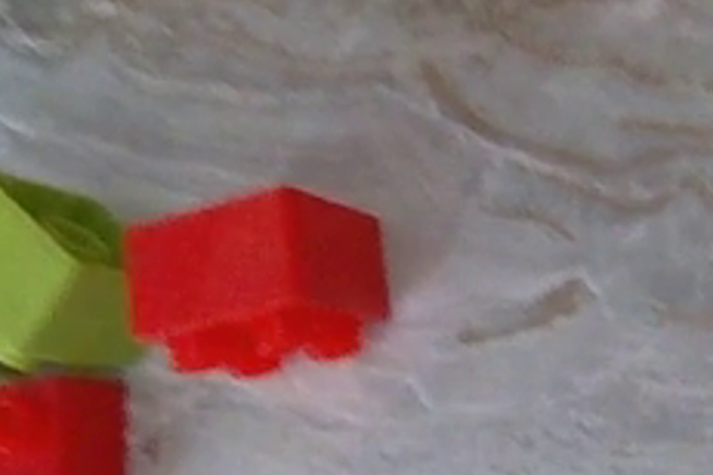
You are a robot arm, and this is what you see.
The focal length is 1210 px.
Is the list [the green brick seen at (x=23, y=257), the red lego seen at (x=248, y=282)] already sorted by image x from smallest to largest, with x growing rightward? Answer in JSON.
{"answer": "yes"}

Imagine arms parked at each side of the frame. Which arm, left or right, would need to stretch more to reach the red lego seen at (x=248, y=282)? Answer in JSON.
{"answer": "right"}

